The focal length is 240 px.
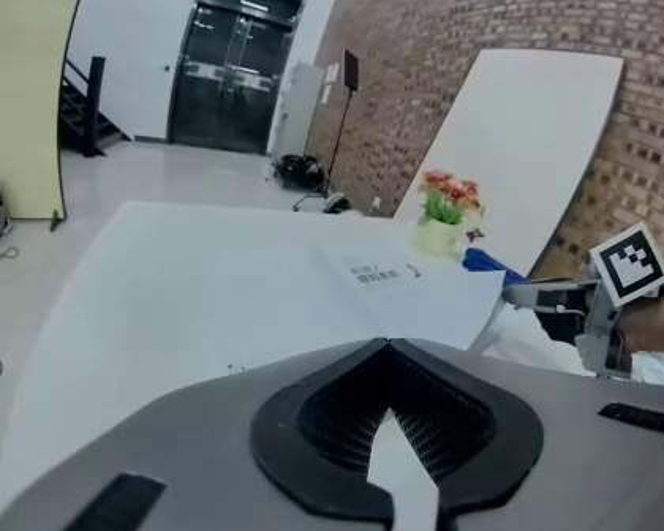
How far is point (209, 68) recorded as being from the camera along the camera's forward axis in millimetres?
3381

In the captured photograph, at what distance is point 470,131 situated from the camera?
3.419 ft

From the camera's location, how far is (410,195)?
1398 mm

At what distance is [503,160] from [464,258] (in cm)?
76.8

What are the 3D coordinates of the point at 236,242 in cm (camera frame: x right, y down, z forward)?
(-15.9, -3.4, 39.7)

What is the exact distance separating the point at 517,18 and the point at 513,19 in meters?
0.04

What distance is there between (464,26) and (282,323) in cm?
218.7

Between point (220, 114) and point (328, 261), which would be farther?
point (220, 114)

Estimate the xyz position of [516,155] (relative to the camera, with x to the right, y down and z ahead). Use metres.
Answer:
(0.850, -0.498, 0.828)

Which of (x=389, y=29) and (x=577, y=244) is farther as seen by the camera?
(x=389, y=29)

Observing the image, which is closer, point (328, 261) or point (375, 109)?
point (328, 261)

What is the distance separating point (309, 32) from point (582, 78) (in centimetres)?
500.0

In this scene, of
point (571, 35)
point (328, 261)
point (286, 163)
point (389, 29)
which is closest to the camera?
point (328, 261)

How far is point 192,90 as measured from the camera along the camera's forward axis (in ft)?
11.53

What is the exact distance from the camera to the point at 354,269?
40.2 cm

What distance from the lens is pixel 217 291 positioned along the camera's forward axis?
0.30m

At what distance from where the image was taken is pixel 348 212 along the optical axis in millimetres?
1897

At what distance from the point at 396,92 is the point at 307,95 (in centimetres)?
232.0

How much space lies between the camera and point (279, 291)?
1.070 feet

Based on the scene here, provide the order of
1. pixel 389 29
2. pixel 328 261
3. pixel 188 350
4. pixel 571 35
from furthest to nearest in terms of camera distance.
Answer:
1. pixel 389 29
2. pixel 571 35
3. pixel 328 261
4. pixel 188 350

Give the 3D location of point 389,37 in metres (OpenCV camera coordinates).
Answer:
(0.495, -2.398, 1.786)

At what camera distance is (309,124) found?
148.23 inches

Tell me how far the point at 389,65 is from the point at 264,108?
3.21 meters
